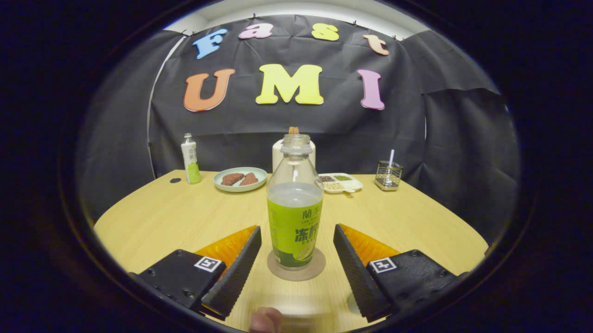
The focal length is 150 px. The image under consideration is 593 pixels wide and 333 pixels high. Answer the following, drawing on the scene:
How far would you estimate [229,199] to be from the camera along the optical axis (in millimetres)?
368

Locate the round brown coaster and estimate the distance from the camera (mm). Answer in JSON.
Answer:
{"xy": [298, 274], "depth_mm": 162}

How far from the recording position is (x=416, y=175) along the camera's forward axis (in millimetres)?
814

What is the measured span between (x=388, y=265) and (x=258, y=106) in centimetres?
73.3

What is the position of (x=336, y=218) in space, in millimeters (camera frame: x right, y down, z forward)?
(79, 126, 307)

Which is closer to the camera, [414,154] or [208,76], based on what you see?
[208,76]

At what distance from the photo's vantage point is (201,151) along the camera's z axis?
0.625 m

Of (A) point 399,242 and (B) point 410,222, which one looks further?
(B) point 410,222

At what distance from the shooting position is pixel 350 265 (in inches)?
3.30

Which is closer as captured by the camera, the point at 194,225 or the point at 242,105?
the point at 194,225

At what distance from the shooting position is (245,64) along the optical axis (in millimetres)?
538

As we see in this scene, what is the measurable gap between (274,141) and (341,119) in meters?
0.346

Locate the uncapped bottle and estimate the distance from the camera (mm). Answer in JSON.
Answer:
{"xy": [295, 203], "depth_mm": 132}

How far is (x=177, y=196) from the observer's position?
333mm

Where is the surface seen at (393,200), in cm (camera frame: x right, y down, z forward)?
(29.3, 11.4, 39.8)

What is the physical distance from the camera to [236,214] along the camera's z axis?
301mm

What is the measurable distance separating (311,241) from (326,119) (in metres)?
0.641

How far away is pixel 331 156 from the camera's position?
72.1cm
